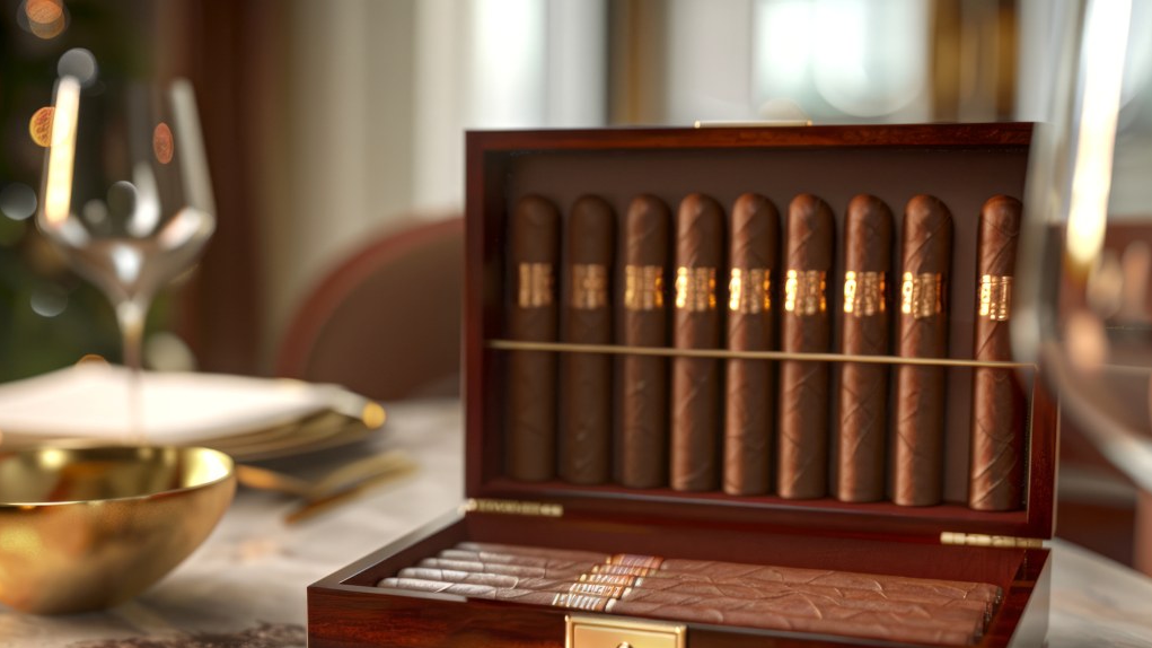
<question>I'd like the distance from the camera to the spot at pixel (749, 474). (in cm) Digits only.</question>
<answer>91.5</answer>
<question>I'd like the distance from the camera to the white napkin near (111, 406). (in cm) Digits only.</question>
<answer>109.4</answer>
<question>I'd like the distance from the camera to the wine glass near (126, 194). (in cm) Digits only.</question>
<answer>99.9</answer>
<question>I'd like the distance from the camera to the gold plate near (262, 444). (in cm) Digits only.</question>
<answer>106.1</answer>
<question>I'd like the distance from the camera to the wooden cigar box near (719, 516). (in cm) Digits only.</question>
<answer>90.0</answer>
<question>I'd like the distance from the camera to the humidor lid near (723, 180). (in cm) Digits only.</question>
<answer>92.1</answer>
